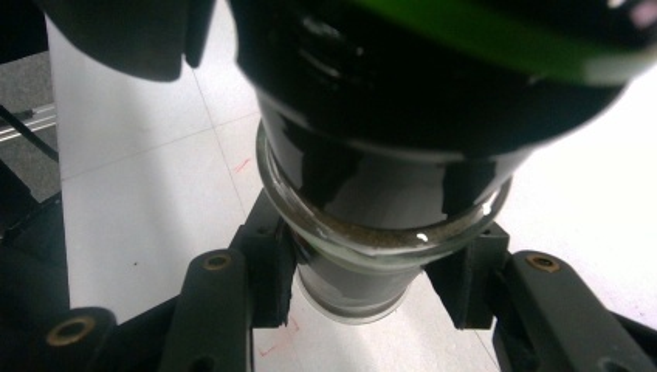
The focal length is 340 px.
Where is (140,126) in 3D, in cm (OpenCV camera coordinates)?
(-13.8, -4.4, 24.6)

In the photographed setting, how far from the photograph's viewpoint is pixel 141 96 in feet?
0.850

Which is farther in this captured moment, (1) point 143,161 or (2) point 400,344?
(1) point 143,161

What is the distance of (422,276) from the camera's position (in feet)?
0.636

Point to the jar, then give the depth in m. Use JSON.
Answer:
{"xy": [372, 233], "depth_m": 0.062}

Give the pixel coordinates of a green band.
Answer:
[496, 39]

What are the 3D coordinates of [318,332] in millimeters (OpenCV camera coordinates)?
(-5, 79, 182)

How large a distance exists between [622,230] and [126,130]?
1.105 feet

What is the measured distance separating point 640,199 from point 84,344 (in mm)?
289

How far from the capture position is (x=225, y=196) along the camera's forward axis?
0.220 m

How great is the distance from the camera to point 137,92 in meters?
0.261

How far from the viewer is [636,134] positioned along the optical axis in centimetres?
23.8

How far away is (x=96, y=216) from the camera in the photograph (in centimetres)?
21.4

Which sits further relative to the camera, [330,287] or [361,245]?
[330,287]

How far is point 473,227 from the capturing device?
6.4 centimetres

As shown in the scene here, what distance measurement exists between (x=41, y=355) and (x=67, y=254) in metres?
0.192

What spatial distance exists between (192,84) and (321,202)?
24.4 cm

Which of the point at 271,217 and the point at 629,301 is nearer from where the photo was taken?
the point at 271,217

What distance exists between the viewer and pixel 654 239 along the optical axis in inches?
7.96
